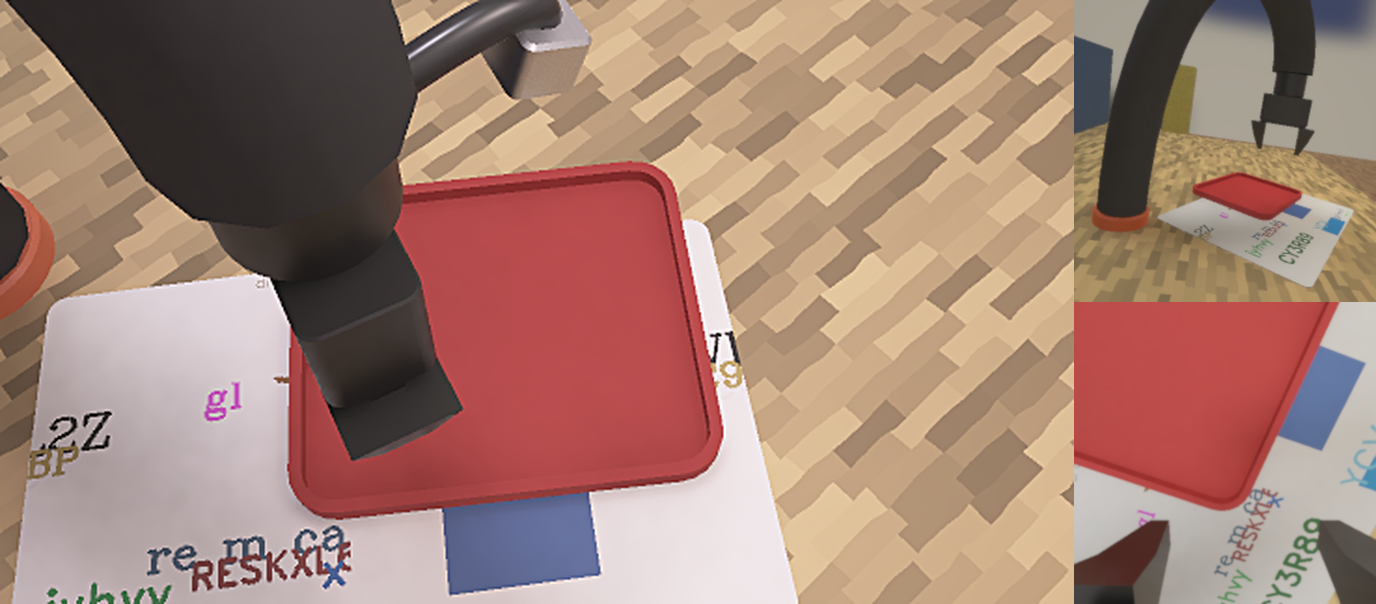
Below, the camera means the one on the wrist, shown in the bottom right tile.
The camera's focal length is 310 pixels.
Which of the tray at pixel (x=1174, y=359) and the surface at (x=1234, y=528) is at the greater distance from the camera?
Farther: the surface at (x=1234, y=528)
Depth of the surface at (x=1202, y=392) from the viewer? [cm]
24.1cm, roughly.
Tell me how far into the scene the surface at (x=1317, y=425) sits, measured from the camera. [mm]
Looks like 256mm.
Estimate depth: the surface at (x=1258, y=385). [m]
0.240m.
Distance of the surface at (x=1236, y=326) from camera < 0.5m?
yes
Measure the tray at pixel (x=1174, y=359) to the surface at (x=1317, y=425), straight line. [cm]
roughly 12.5cm
